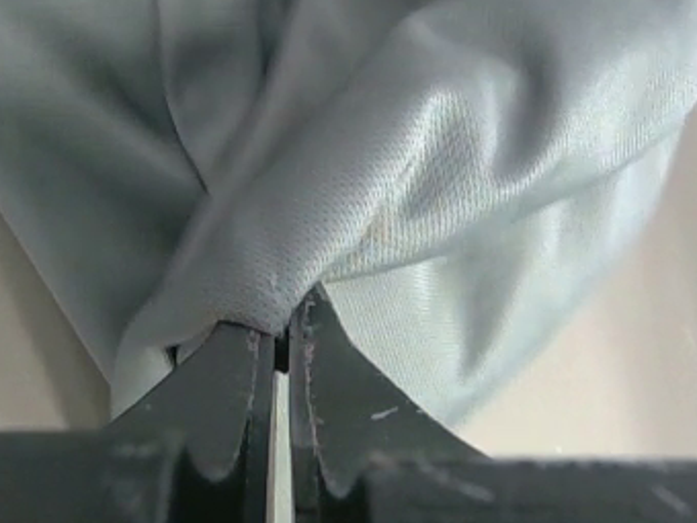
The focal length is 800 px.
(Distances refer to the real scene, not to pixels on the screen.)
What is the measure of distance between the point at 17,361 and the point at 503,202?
0.420 feet

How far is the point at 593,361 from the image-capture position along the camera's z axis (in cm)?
37.2

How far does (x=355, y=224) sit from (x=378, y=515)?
3.92 inches

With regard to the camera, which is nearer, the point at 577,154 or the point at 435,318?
the point at 577,154

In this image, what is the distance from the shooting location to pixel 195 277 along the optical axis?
12.6 cm

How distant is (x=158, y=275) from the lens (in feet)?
0.679

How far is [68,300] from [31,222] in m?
0.022

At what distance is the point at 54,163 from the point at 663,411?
33.8cm

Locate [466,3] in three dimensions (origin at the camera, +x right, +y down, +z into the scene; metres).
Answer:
(0.025, -0.056, 0.172)

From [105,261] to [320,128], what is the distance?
0.280 feet

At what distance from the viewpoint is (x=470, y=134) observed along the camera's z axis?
0.151 metres

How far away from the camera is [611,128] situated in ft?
0.567

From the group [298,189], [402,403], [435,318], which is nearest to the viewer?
[402,403]

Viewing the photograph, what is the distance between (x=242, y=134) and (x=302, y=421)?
0.461ft

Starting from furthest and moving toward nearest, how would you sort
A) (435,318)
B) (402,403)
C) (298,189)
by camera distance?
(435,318) → (298,189) → (402,403)

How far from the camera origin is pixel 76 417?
8.47 inches

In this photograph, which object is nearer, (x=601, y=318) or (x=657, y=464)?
(x=657, y=464)

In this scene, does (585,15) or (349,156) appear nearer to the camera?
(349,156)

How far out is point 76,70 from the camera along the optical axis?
0.621 feet

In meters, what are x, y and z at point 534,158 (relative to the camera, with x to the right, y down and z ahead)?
(0.036, -0.020, 0.160)

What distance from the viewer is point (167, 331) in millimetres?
131

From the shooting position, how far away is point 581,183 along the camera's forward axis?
179 millimetres

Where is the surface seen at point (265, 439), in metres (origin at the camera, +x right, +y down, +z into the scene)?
(-0.009, 0.018, 0.083)
